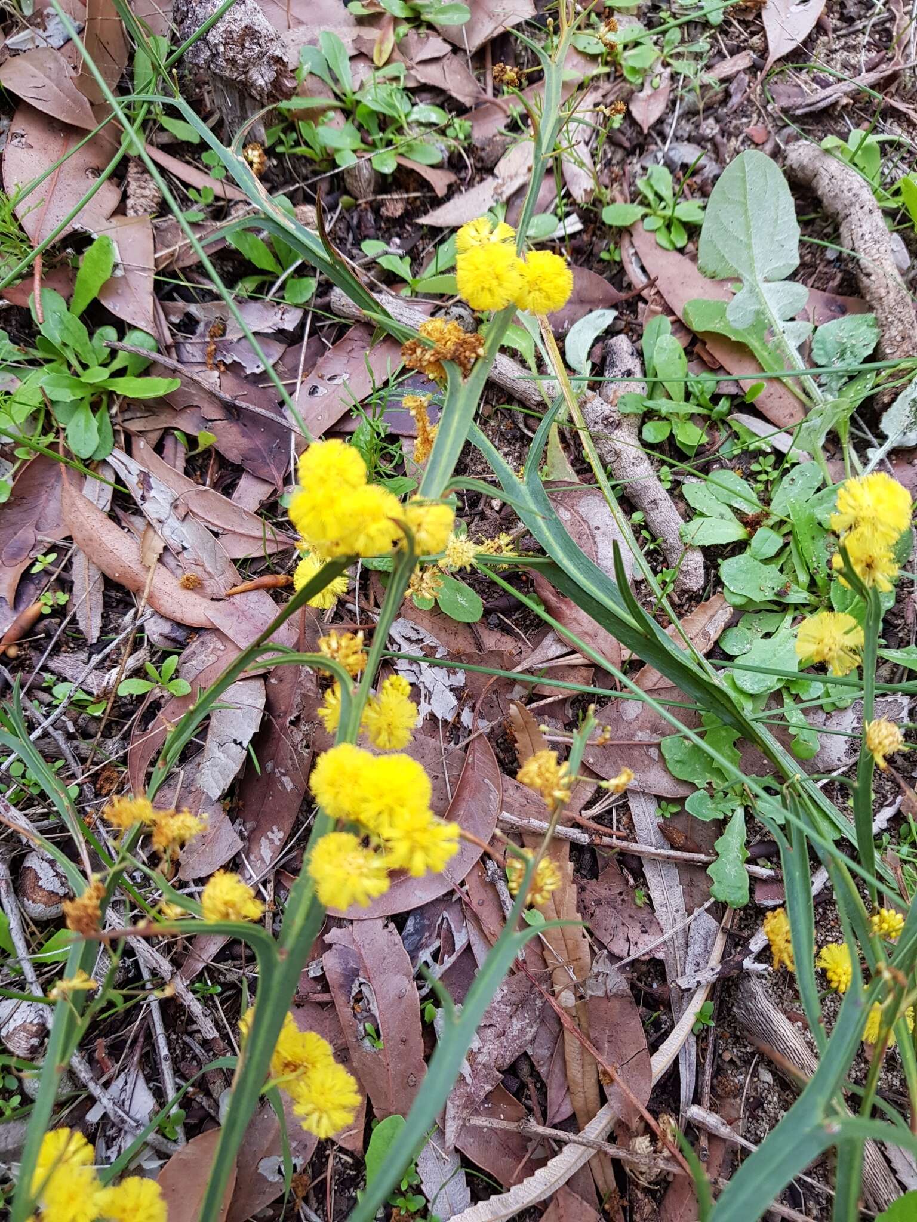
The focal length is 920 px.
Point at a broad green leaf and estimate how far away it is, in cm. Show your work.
Pixel: (730, 864)
Edges: (729, 906), (740, 807)
Size in the image = √((740 − 729)² + (906 − 807)²) = 100 px
Physical size ≈ 2.5 cm
Depth = focal length × physical size ÷ size in the image = 920 × 2.5 ÷ 100 = 23.0 cm
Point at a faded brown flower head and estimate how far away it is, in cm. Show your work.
Pixel: (443, 348)
Edges: (401, 354), (483, 343)
Size in the image = √((483 − 401)² + (354 − 343)²) = 83 px
Physical size ≈ 1.6 cm
Depth = focal length × physical size ÷ size in the image = 920 × 1.6 ÷ 83 = 17.7 cm
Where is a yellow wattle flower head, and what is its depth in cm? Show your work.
Pixel: (346, 872)
Edges: (314, 847), (380, 895)
Size in the image = √((380 − 314)² + (895 − 847)²) = 82 px
Physical size ≈ 1.2 cm
Depth = focal length × physical size ÷ size in the image = 920 × 1.2 ÷ 82 = 13.5 cm
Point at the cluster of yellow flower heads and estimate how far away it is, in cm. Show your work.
Pixel: (354, 515)
Edges: (291, 499), (446, 539)
Size in the image = √((446 − 291)² + (539 − 499)²) = 160 px
Physical size ≈ 2.5 cm
Depth = focal length × physical size ÷ size in the image = 920 × 2.5 ÷ 160 = 14.4 cm
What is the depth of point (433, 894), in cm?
22.2
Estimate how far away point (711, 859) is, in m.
0.233
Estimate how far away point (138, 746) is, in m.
0.232
